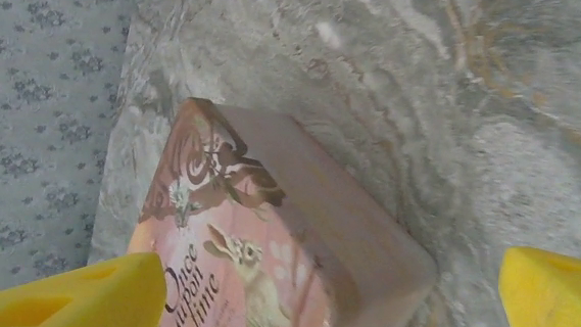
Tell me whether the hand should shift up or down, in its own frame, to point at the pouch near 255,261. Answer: down
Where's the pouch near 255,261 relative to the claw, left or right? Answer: left
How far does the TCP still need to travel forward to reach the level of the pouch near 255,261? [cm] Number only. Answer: 7.7
